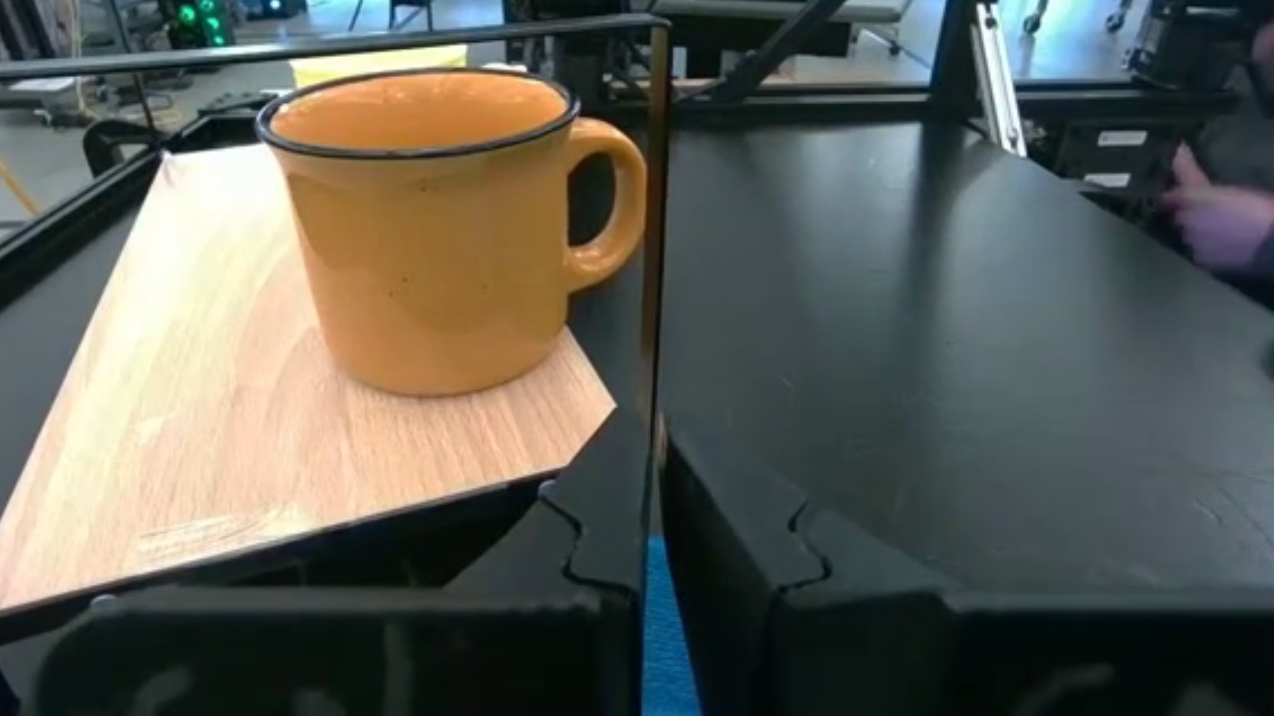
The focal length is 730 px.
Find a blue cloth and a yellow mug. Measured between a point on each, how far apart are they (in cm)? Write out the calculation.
Blue cloth: at (667, 683), depth ≈ 20.2 cm
Yellow mug: at (428, 154), depth ≈ 22.6 cm
Difference across the image ≈ 16.9 cm
Depth difference = 22.6 − 20.2 = 2.4 cm
Distance = √(difference across the image² + depth difference²) = √(16.9² + 2.4²) = 17.1 cm
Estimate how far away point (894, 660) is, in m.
0.041
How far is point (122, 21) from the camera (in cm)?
342.6
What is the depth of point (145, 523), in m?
0.220
